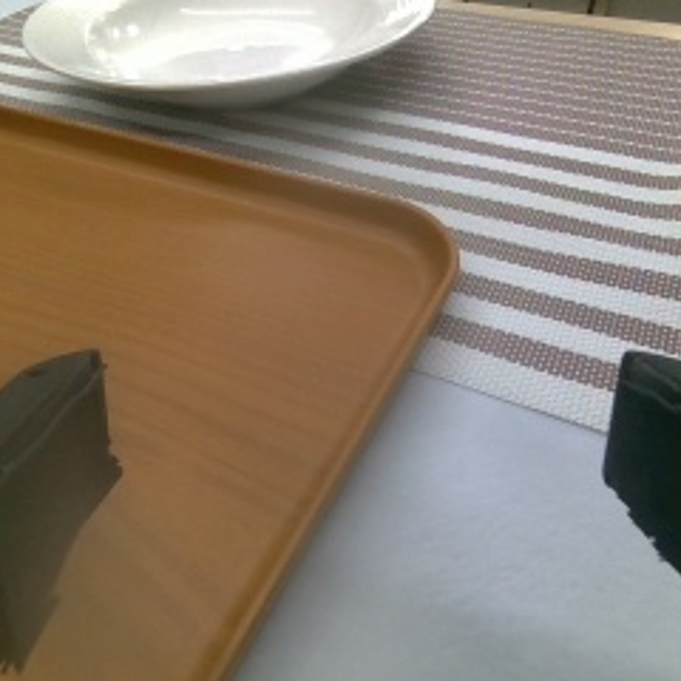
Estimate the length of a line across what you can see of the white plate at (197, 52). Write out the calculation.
Physical size ≈ 16.0 cm
Edges: (29, 53), (378, 53)
Apparent size = 378 − 29 = 349 px
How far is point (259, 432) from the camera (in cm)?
16.2
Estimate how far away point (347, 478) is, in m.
0.16
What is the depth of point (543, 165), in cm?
24.9
